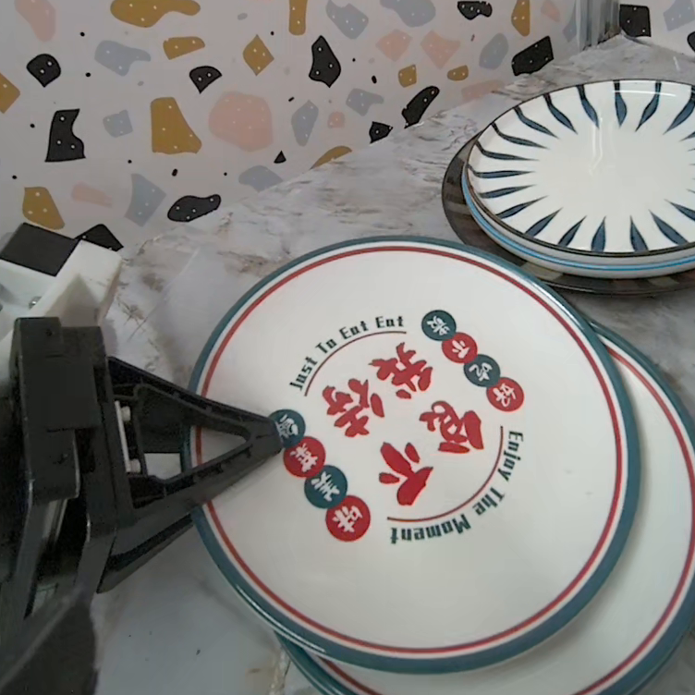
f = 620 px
Operator: Could you tell me whether the red-lettered plate at pixel <424, 540> would fit into a gap 91 millimeters wide? Answer in JSON.
Robot: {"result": false}
Operator: I want to know how far the red-lettered plate at pixel <424, 540> is from the camera. Use millimeters. Answer in JSON.
Robot: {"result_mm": 257}
